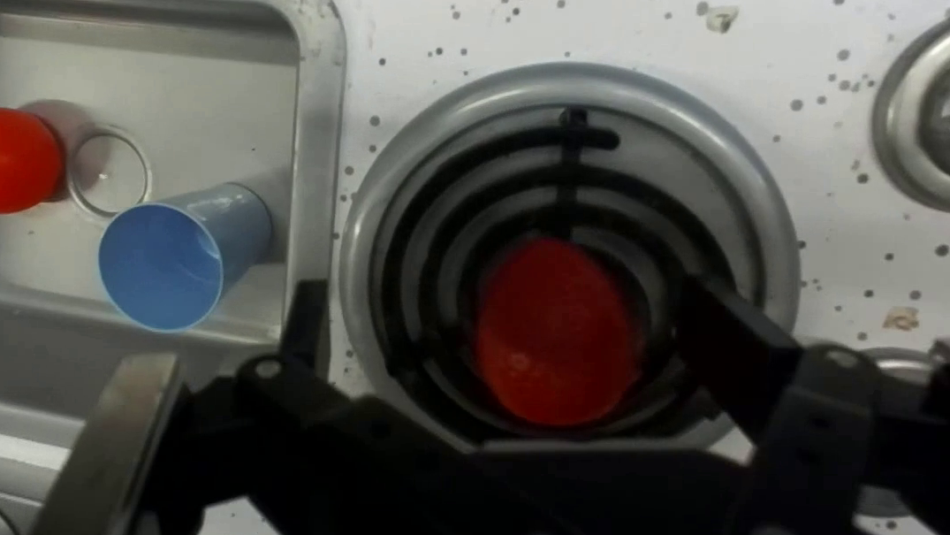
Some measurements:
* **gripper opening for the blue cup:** 64 mm
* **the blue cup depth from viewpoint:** 236 mm
